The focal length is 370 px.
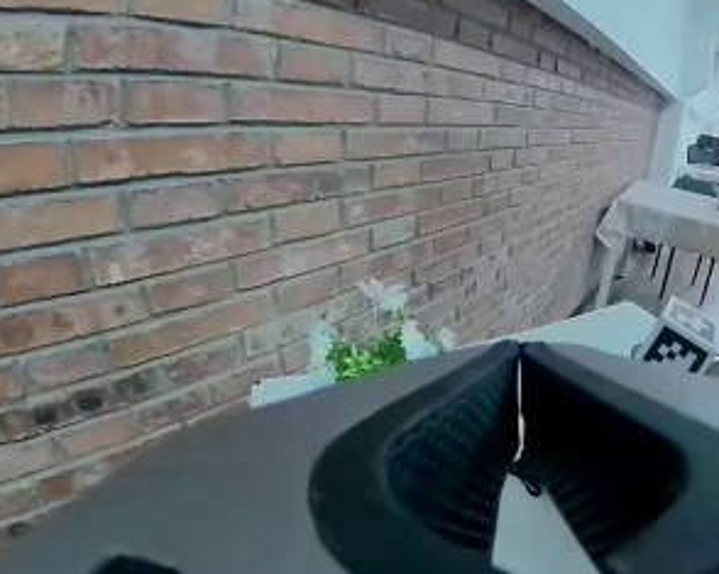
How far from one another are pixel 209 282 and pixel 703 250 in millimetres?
1958

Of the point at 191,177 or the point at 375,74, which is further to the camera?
the point at 375,74

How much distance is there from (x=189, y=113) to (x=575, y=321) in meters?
0.777

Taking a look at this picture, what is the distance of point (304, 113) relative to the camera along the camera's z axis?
51.2cm

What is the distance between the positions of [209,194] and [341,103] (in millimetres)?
231

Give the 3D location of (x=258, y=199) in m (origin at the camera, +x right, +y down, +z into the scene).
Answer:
(-0.145, -0.116, 0.535)

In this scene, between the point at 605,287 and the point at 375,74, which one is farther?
the point at 605,287

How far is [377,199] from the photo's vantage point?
665mm

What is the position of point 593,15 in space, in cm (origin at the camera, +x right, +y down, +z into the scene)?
(54.6, -66.5, 62.0)

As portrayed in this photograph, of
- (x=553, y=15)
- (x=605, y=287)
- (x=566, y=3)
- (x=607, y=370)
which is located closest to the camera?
(x=607, y=370)

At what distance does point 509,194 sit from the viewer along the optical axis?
952mm

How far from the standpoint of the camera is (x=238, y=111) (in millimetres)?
460

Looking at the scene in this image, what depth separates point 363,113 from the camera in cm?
56.7

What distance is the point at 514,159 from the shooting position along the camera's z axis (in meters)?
0.901

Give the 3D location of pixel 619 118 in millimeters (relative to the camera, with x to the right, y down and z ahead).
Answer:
(1276, -805, 1399)

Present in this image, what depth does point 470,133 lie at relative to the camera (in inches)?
29.28

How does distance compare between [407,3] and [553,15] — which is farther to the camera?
[553,15]

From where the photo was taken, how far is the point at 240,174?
504 mm

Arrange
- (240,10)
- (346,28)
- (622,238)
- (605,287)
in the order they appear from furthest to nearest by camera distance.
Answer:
(605,287), (622,238), (346,28), (240,10)

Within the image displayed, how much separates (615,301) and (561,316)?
0.671m

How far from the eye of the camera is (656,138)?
7.170 ft

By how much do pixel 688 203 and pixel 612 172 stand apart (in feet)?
1.778

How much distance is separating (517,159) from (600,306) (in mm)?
1451
